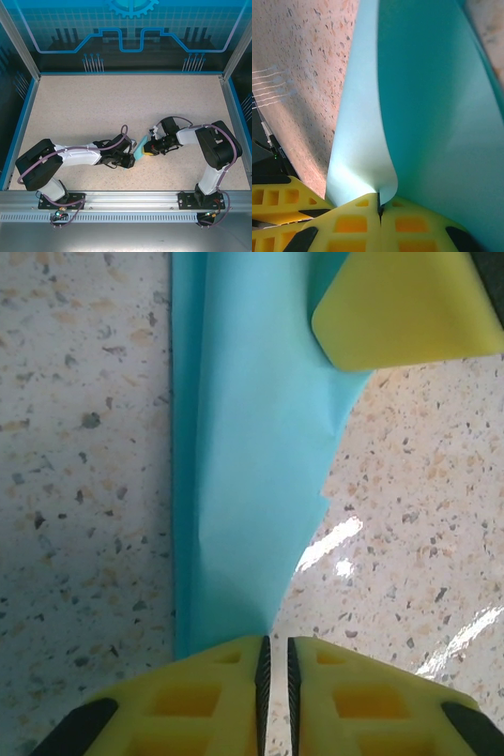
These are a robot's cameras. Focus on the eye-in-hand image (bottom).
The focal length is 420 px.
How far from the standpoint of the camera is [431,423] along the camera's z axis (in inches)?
4.73

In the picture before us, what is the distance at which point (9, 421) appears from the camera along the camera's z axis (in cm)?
8.3

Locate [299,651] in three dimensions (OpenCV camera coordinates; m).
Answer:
(0.009, 0.029, 0.080)

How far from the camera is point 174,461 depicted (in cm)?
9.4

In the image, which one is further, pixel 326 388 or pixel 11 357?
pixel 326 388

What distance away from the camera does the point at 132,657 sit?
0.315 feet

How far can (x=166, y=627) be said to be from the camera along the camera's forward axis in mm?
98

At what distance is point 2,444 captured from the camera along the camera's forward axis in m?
0.083

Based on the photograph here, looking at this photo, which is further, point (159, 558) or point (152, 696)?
point (159, 558)

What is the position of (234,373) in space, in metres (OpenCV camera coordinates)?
(-0.004, -0.029, 0.093)

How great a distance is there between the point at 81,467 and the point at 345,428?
64mm

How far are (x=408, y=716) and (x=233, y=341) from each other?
3.14 inches

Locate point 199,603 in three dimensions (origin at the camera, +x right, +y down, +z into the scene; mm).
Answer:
(-12, 22, 95)

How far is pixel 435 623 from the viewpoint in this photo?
12.8cm

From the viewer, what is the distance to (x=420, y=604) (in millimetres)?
125

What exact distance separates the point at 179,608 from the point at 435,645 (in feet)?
0.277

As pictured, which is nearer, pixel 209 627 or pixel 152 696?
pixel 152 696

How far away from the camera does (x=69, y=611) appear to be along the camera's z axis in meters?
0.090

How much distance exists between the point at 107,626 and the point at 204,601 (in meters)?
0.022

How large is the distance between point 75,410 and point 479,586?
129 mm

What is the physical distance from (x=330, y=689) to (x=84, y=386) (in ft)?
0.244
